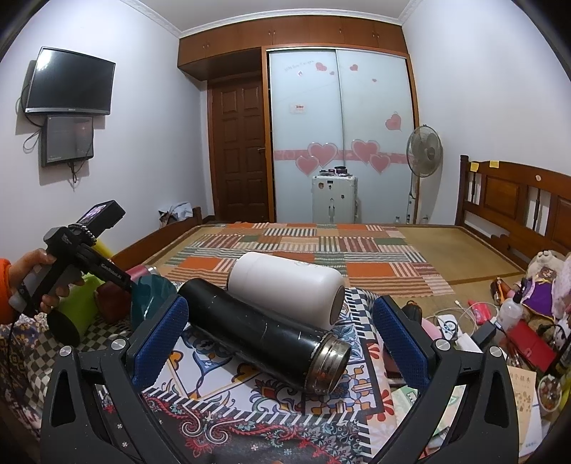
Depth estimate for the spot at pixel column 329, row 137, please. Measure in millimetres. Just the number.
1943
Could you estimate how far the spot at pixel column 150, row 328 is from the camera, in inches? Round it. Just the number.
3
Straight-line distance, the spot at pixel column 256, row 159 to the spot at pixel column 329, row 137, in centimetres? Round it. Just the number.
105
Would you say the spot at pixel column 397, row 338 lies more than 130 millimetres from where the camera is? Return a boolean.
false
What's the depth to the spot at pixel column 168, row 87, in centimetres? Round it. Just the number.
172
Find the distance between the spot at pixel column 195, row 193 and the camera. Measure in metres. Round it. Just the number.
2.59
